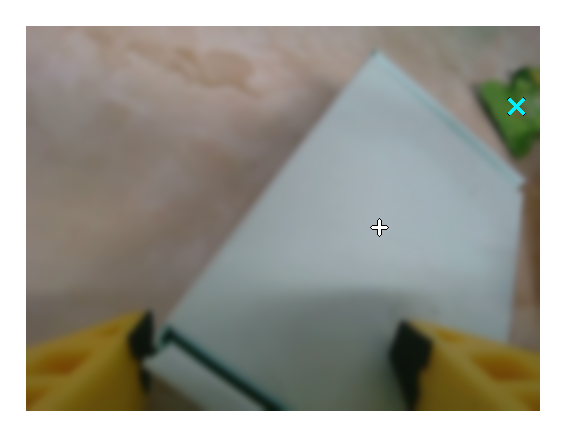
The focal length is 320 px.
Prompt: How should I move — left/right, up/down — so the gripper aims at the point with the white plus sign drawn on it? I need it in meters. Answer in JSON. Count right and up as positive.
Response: {"right_m": 0.036, "up_m": 0.020}

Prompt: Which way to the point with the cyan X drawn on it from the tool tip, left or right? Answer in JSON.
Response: {"value": "right"}

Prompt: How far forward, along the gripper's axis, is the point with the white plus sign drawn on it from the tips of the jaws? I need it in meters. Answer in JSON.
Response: {"value_m": 0.032}

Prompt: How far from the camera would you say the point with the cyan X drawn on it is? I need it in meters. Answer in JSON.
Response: {"value_m": 0.260}

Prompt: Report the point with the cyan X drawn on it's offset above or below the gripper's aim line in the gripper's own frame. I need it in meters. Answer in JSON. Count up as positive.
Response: {"up_m": 0.044}

